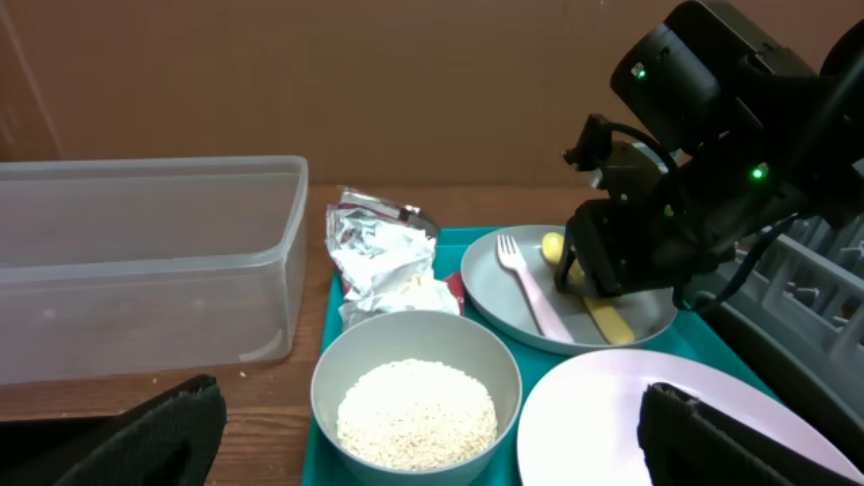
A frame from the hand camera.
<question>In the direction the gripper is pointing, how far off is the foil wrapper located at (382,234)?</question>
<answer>Approximately 0.282 m.</answer>
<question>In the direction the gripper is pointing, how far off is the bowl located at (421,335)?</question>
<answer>Approximately 0.174 m.</answer>
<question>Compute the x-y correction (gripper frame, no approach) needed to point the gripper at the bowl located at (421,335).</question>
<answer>The alignment correction needed for the bowl located at (421,335) in the end effector's frame is 0.008 m to the left and 0.117 m down.</answer>
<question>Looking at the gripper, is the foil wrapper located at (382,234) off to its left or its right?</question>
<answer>Pretty sure it's left.</answer>
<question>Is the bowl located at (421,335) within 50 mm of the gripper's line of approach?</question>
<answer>no</answer>
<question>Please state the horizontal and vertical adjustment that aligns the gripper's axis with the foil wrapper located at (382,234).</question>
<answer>It's 0.046 m to the left and 0.090 m down.</answer>
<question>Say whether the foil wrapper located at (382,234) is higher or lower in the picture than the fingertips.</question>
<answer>In the picture, the foil wrapper located at (382,234) appears higher than the fingertips.</answer>
